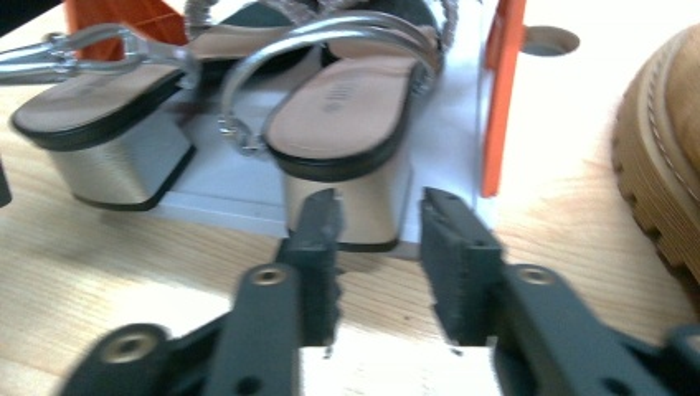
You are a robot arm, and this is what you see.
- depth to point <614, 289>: 6 in
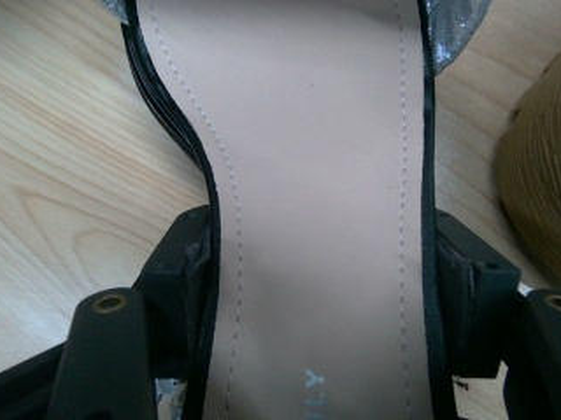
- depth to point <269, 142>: 3 in
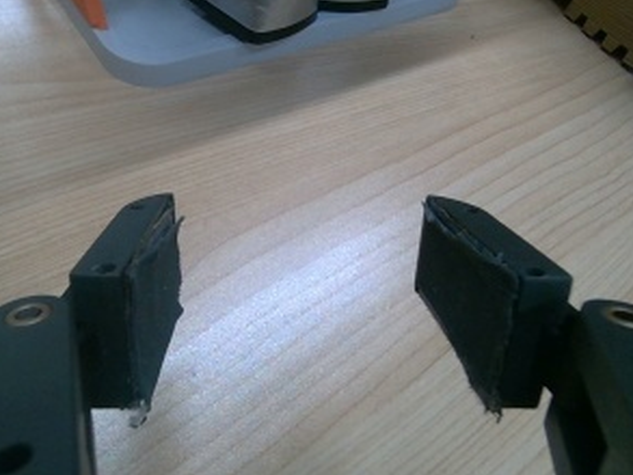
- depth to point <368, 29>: 10 in
